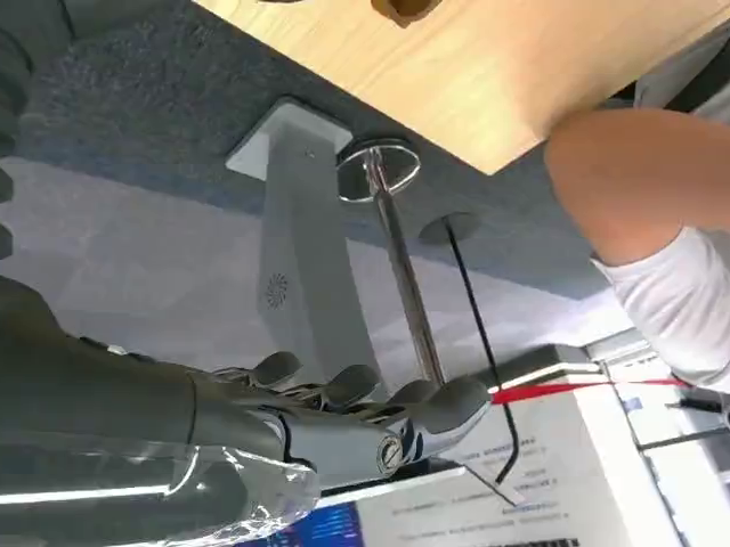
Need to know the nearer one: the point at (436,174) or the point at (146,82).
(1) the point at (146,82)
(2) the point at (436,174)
1

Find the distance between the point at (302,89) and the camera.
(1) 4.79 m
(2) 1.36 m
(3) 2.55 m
2

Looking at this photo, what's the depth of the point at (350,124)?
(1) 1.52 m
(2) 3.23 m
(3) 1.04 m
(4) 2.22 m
1

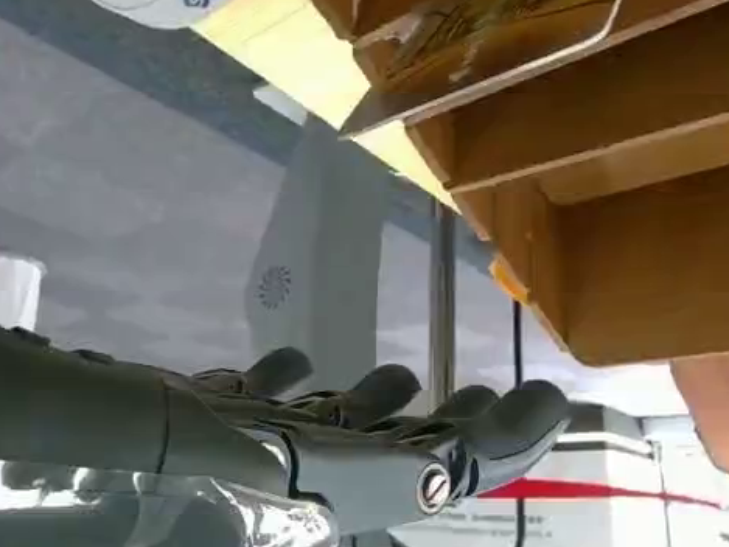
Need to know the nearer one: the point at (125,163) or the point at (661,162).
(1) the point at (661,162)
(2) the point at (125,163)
1

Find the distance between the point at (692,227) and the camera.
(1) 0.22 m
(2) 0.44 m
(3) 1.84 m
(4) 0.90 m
1

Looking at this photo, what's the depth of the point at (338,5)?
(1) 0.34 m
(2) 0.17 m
2

